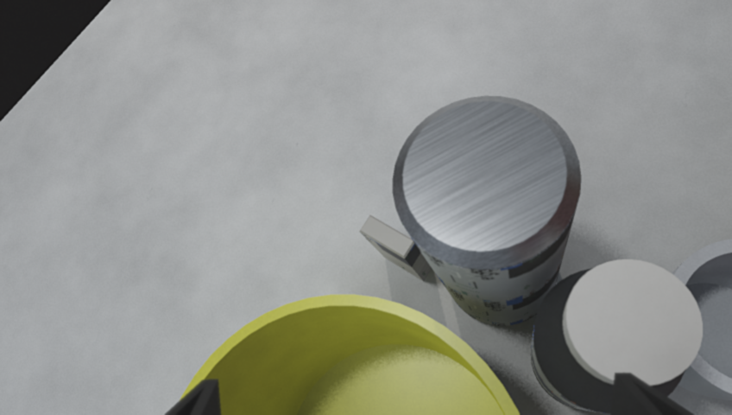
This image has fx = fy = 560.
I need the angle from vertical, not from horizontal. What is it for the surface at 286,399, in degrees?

4

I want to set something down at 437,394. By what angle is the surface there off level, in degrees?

0

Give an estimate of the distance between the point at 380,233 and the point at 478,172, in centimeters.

10

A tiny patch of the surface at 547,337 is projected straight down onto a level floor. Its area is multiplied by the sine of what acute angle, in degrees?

19

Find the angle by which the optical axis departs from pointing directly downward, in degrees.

24

